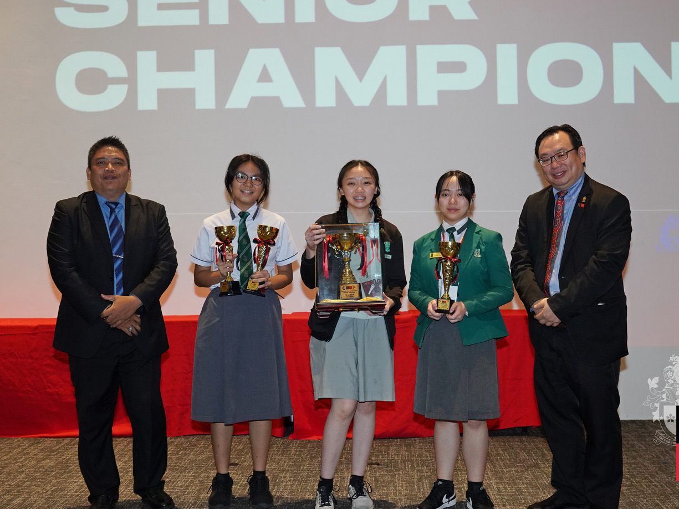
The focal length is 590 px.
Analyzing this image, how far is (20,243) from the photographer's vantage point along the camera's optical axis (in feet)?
15.3

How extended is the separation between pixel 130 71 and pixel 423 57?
2240mm

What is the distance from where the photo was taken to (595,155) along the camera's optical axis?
445 cm

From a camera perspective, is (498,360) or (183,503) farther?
(498,360)

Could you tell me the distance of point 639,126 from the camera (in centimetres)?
442

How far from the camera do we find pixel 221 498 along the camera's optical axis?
287 centimetres

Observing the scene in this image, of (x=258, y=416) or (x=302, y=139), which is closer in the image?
(x=258, y=416)

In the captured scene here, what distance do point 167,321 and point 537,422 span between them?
265 cm

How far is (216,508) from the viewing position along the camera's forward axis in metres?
2.85

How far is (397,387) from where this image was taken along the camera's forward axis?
406 cm

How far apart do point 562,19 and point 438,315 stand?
3.00 meters

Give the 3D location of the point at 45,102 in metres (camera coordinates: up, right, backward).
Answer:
(1.17, -2.26, -4.61)

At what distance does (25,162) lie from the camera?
15.2 ft

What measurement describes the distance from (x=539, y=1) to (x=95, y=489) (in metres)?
4.35

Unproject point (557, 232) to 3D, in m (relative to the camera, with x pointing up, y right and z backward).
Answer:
(0.10, 1.02, -2.73)

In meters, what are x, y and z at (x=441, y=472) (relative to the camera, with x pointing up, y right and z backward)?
(-1.03, 0.48, -2.79)

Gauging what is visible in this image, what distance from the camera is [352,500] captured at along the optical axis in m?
2.79

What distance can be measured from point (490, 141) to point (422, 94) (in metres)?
0.64

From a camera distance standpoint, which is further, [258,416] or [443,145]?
[443,145]

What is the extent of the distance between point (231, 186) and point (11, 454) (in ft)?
7.81

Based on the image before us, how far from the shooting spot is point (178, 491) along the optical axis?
3.12 meters
